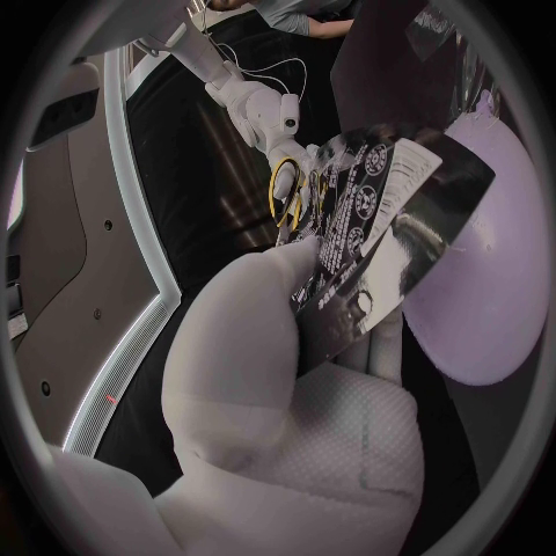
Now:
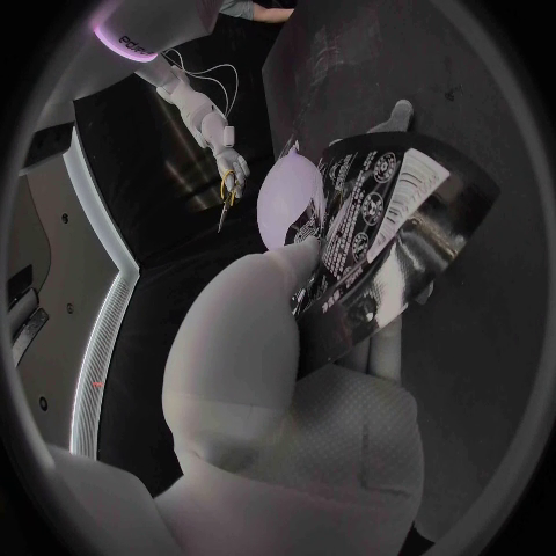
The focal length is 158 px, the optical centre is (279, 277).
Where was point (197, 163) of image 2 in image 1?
[248, 199]
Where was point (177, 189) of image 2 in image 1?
[226, 222]
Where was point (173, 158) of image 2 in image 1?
[224, 188]
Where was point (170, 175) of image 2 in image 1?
[221, 205]
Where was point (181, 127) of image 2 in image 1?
[232, 157]
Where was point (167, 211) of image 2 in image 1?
[214, 244]
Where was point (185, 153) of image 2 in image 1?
[238, 184]
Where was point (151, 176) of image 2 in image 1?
[200, 204]
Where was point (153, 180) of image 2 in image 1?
[202, 208]
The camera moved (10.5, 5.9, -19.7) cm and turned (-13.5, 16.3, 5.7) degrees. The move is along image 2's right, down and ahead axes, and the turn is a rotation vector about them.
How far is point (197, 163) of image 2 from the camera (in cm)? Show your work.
In image 1: (248, 199)
Lens distortion: too large to triangulate
Estimated depth ~ 107.6 cm
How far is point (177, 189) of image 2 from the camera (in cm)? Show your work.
In image 1: (226, 222)
Lens distortion: too large to triangulate
Estimated depth ~ 113.3 cm
